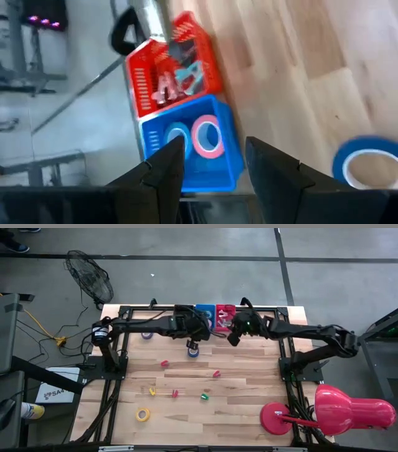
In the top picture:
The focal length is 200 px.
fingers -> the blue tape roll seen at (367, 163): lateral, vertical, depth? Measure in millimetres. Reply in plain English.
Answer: To get to the blue tape roll seen at (367, 163): 152 mm to the right, 56 mm down and 71 mm forward.
